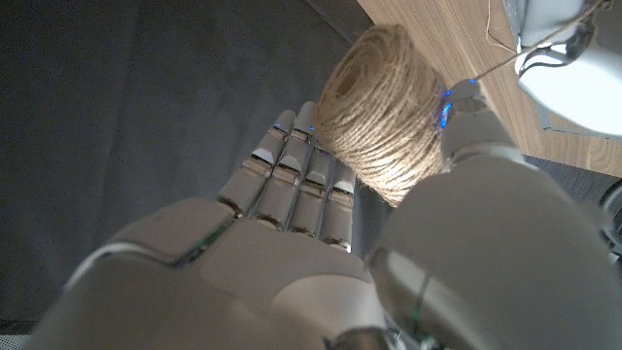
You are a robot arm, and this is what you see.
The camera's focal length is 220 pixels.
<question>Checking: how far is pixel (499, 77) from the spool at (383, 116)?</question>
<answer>About 21.5 in</answer>
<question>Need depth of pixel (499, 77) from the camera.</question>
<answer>About 18.3 in</answer>
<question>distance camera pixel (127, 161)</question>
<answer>About 15.7 in</answer>
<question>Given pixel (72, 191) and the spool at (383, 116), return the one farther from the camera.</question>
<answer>Pixel (72, 191)</answer>
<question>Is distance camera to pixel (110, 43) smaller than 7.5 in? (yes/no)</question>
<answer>No</answer>
